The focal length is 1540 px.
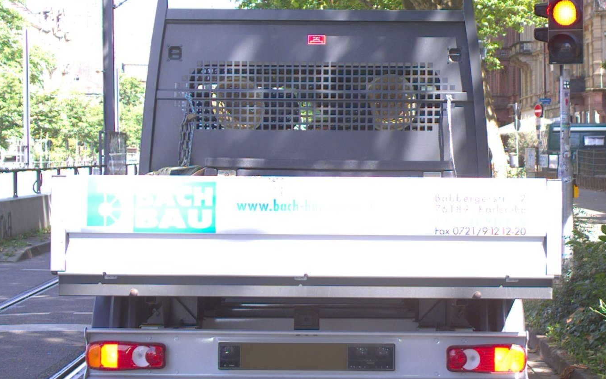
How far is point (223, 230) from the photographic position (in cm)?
626

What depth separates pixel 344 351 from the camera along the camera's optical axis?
21.9 ft

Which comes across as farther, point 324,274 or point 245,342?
point 245,342

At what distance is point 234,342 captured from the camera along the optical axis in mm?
6633

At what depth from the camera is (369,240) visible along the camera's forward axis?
6.22 m

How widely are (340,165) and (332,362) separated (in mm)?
2127

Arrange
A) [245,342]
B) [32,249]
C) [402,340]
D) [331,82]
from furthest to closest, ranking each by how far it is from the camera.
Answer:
[32,249] → [331,82] → [402,340] → [245,342]

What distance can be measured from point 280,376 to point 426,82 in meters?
2.54

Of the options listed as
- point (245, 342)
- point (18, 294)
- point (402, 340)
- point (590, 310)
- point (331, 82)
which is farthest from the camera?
point (18, 294)

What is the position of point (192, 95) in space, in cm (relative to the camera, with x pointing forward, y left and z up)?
(869, 63, 53)

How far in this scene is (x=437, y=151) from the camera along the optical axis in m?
8.63

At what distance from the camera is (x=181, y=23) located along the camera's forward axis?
8644 millimetres

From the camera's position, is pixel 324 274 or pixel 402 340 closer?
pixel 324 274

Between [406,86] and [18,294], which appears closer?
[406,86]

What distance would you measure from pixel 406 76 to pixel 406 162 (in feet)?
1.56

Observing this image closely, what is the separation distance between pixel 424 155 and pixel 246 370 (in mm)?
2381

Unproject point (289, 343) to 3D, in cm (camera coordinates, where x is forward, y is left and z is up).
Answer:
(662, 6, -66)

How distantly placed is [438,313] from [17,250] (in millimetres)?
15576

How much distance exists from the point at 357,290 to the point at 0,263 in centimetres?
1510

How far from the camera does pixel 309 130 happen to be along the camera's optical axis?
8650 millimetres

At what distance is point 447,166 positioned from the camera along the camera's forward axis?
8607mm

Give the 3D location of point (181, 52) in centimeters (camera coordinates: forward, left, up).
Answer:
(867, 68, 76)

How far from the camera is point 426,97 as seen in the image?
8.64 metres
